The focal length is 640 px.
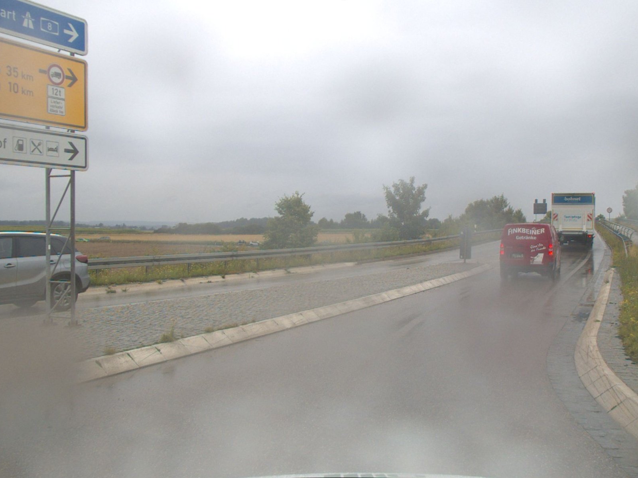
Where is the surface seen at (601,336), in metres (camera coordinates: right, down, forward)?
(4.25, 1.40, 9.54)

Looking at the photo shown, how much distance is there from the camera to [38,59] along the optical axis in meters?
8.84

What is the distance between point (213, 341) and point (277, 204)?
95.5 feet

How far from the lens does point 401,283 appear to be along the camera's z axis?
1829 centimetres

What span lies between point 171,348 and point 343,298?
6410 millimetres

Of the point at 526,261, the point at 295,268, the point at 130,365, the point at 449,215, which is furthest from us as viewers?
the point at 449,215

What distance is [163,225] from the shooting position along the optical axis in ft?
31.6

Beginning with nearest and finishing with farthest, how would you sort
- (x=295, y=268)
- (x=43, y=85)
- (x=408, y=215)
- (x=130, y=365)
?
(x=130, y=365), (x=43, y=85), (x=295, y=268), (x=408, y=215)

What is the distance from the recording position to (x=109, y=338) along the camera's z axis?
867 centimetres

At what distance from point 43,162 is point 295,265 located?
19.6 meters

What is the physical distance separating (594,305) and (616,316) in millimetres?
3397

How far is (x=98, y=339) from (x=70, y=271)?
5493 millimetres

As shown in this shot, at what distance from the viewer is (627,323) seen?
9.96 meters

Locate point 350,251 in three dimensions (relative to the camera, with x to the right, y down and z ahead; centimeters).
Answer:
(163, 64, 3300)

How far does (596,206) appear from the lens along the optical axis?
47.6 meters

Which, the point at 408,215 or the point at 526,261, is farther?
the point at 408,215

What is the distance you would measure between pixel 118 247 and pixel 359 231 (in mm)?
30636

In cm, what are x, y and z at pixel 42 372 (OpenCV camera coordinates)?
(-283, 130, 669)

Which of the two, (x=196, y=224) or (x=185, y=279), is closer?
(x=196, y=224)

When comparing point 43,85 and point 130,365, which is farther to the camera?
point 43,85

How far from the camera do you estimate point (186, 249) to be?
25.4m

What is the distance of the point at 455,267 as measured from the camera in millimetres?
24906

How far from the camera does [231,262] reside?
25.5 m
